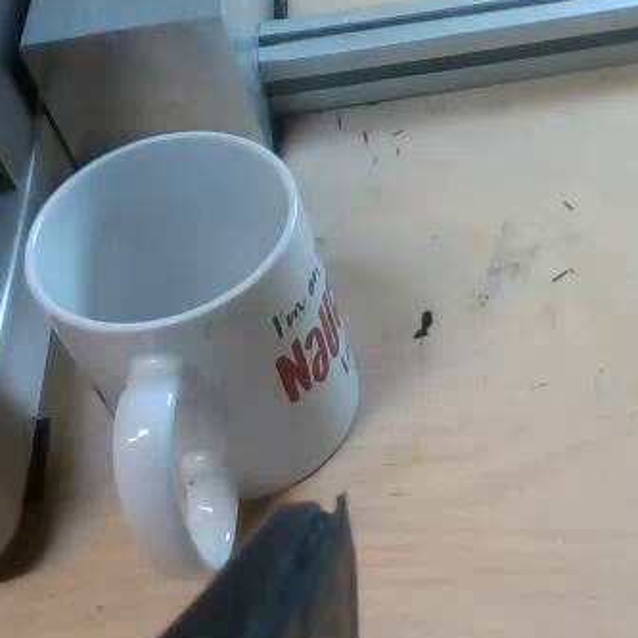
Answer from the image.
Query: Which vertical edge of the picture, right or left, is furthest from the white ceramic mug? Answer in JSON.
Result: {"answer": "right"}
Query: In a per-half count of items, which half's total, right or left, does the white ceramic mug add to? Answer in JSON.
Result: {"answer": "left"}
